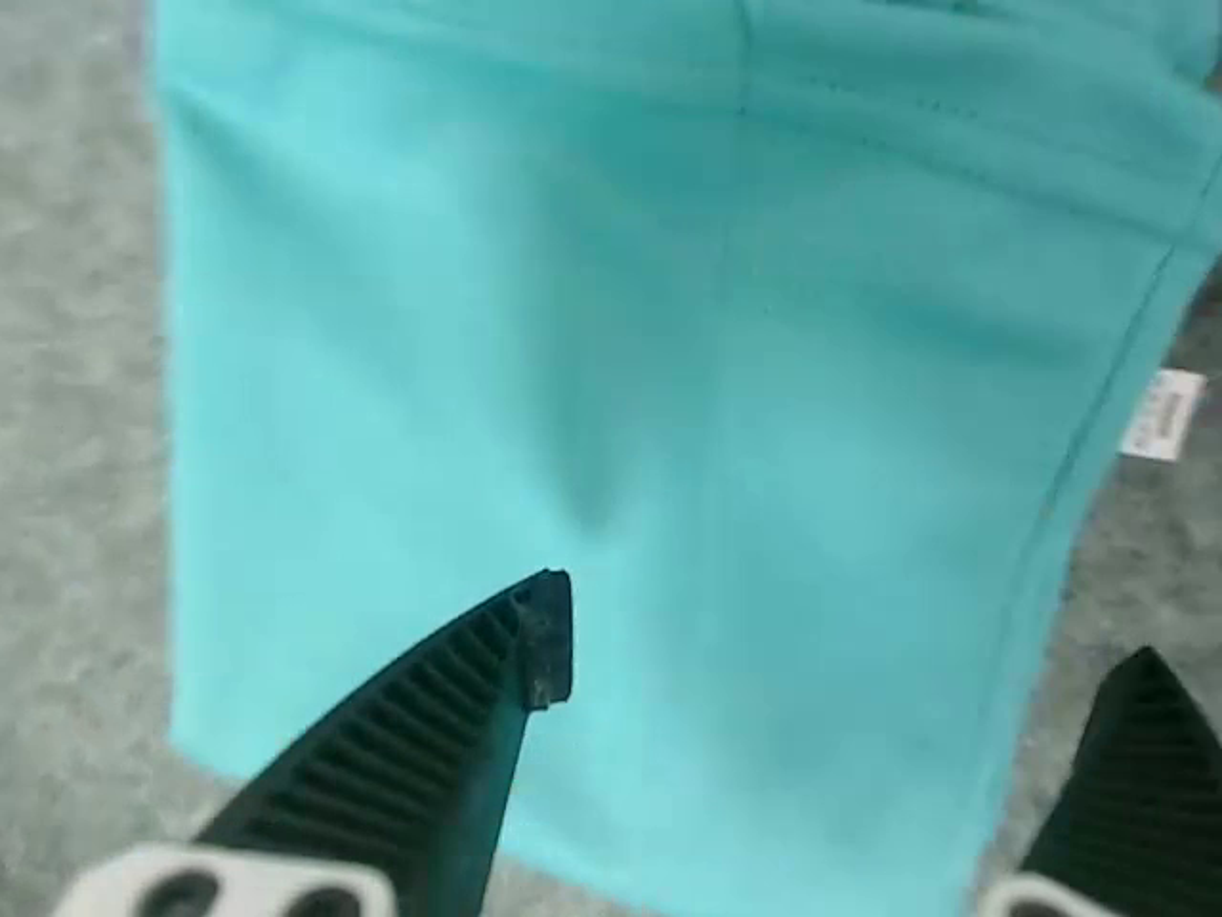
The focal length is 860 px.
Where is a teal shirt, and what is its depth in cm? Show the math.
Position in the image: (669, 344)
Endpoints: (172, 458), (1110, 458)
Span in the image = 1110 − 172 = 938 px
Real span ≈ 16.9 cm
Distance = focal length × real span ÷ span in the image = 860 × 16.9 ÷ 938 = 15.5 cm
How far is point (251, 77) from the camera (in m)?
0.142
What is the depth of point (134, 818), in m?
0.194
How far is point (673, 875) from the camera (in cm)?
17.4
